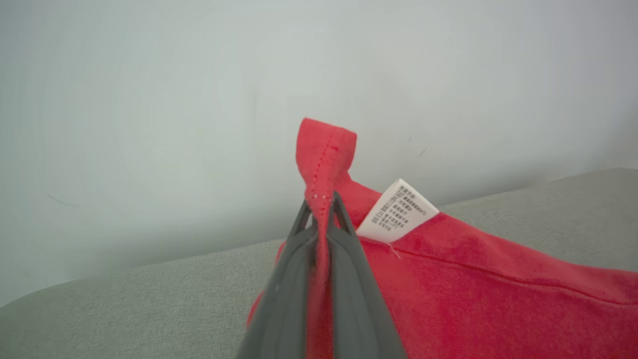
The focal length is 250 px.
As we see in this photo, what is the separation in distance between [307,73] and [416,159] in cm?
24.6

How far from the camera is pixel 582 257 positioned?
0.878 ft

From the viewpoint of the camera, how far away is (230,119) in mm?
308

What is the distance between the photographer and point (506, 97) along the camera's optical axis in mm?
365

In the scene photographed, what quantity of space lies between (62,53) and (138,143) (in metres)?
0.117

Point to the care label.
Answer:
(397, 210)

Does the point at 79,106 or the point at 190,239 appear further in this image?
the point at 190,239

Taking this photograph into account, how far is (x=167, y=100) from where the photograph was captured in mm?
278

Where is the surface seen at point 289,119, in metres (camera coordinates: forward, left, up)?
(0.324, 0.037, 0.071)

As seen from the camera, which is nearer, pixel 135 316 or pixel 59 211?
pixel 135 316

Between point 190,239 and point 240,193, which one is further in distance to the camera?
point 190,239

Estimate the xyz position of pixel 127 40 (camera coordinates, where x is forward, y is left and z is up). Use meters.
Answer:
(0.230, 0.186, 0.130)

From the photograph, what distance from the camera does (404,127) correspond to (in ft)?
1.208

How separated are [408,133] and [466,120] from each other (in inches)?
3.77

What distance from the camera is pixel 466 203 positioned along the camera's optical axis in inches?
14.43

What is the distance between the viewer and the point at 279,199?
425 mm

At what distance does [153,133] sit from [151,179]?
0.083m

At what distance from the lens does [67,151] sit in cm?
29.5
